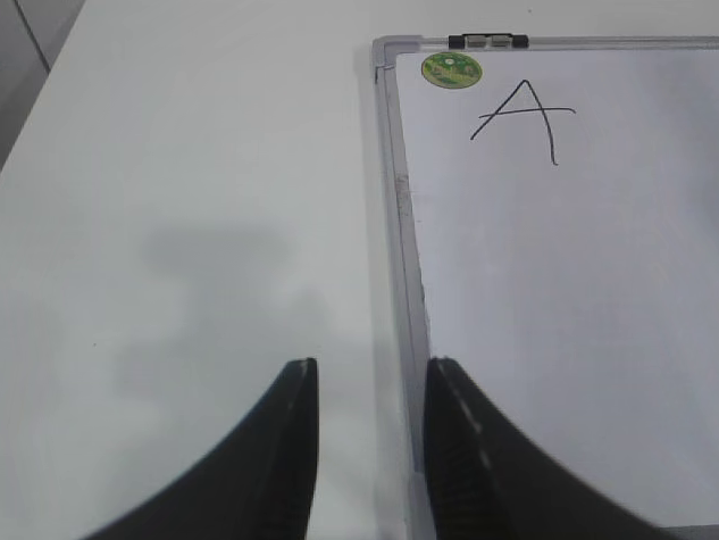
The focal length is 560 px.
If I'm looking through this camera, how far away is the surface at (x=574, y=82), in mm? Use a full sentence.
The surface at (x=574, y=82) has a depth from the camera of 358 mm.
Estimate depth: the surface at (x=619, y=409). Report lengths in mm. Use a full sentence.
The estimated depth of the surface at (x=619, y=409) from the camera is 228 mm.
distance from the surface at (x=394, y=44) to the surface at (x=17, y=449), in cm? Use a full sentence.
The vector from the surface at (x=394, y=44) to the surface at (x=17, y=449) has a length of 31.2 cm.
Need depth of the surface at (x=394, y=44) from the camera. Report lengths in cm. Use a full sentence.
In camera coordinates, the surface at (x=394, y=44) has a depth of 37.5 cm.
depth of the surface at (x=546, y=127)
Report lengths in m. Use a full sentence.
Relative to the camera, the surface at (x=546, y=127) sits at a depth of 0.329 m.
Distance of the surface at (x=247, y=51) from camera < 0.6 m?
yes
